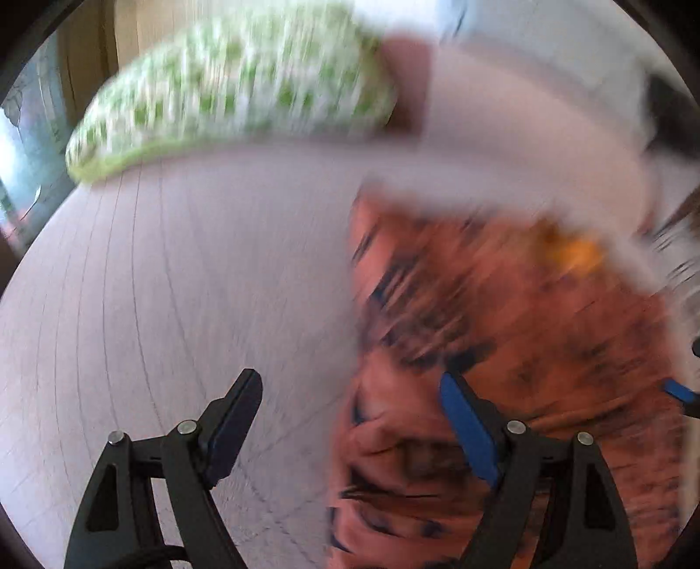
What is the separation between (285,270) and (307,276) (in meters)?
0.018

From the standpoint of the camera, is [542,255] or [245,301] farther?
[542,255]

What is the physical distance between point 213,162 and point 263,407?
0.316 metres

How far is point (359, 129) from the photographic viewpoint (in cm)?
30.0

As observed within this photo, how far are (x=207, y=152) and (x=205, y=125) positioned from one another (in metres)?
0.058

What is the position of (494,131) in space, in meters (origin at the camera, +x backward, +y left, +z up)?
(-0.340, -0.246, 0.286)

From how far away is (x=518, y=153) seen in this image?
35.2 centimetres

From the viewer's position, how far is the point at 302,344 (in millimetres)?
163

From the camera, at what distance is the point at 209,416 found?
0.248ft

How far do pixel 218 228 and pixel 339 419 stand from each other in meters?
0.191

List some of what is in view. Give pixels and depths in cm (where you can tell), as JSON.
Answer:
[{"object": "green-and-white patterned cushion", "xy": [236, 92], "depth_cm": 23.0}, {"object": "pale quilted bed cover", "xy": [175, 272], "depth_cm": 18.7}, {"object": "salmon-orange garment", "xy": [503, 333]}]

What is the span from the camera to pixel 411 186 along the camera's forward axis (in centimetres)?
28.3

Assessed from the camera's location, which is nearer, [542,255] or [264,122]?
[542,255]

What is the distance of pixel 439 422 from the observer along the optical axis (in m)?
0.119

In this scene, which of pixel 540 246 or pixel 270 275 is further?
pixel 540 246

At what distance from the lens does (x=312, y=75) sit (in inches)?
9.24

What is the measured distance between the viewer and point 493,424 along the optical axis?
0.073m

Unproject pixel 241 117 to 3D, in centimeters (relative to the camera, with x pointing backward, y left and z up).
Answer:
(-25.4, 13.2, 22.5)
